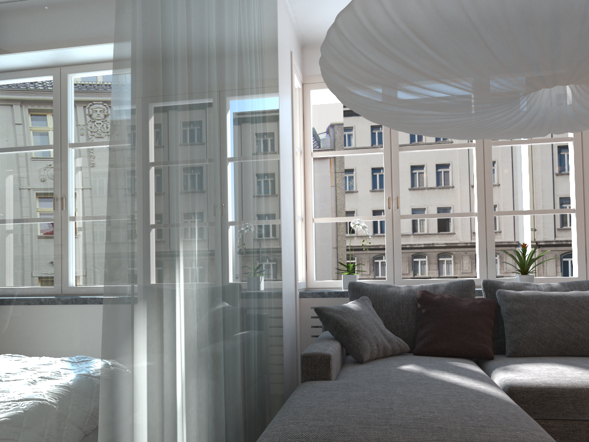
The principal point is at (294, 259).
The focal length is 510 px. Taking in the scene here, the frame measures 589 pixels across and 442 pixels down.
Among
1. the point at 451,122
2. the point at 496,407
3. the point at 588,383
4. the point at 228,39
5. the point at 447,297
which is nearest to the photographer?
the point at 451,122

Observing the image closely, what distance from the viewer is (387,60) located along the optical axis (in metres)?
1.38

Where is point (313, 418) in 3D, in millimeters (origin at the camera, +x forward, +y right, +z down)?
(1779, 67, 557)

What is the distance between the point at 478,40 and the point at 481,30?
40 millimetres

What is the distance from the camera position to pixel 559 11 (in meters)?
1.09

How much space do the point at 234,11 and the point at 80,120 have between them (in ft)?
4.68

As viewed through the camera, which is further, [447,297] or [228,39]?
[447,297]

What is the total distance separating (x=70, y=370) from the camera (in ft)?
3.32

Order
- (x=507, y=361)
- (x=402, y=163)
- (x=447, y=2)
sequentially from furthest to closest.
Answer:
(x=402, y=163)
(x=507, y=361)
(x=447, y=2)

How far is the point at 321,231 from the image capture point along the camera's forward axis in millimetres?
61975

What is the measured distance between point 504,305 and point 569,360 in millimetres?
471

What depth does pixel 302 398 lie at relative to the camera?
2.08 meters

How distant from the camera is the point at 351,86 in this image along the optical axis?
63.1 inches

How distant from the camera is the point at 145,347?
133cm

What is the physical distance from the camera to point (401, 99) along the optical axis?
1556 millimetres

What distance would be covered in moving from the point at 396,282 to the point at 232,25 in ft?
7.74

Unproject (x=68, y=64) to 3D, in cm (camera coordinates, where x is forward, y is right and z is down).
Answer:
(103, -46, -39)

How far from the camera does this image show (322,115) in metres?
61.4

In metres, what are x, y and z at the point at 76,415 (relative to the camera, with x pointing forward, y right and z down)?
(1.03, -0.44, 0.32)

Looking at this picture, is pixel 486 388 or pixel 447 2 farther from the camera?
pixel 486 388

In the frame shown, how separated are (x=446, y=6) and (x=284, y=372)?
239cm

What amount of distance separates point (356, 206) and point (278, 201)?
2326 inches

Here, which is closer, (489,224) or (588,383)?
(588,383)
